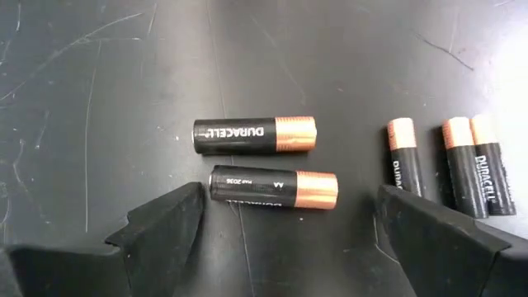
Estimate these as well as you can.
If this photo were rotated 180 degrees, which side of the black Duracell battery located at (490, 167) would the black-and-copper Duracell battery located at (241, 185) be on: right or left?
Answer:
Right
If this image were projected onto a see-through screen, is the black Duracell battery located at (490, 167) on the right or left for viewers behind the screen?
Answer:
Left
